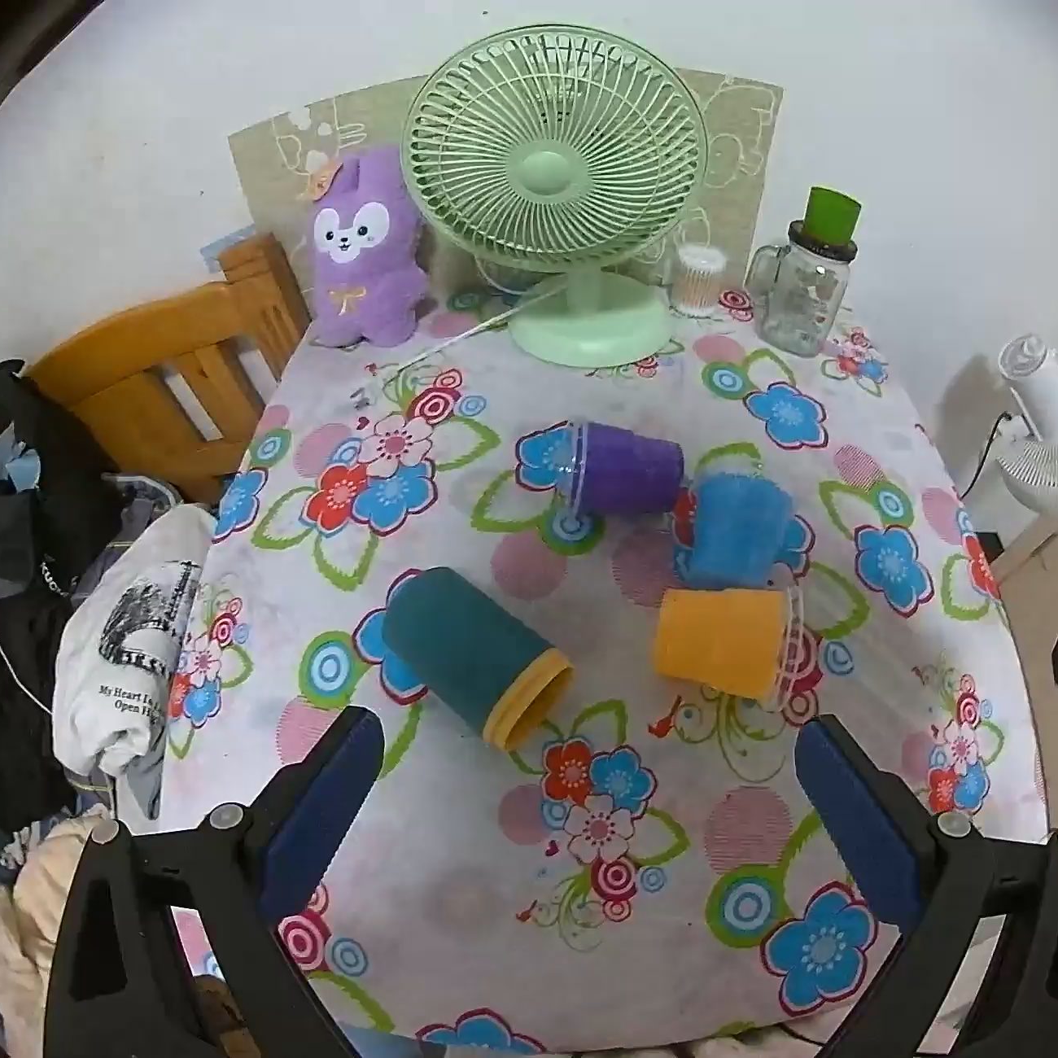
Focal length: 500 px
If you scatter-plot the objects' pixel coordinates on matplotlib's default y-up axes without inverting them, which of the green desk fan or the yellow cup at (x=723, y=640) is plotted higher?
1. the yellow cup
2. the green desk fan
1. the yellow cup
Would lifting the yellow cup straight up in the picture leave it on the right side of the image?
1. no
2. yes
2. yes
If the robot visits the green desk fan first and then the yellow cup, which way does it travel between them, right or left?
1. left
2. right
2. right
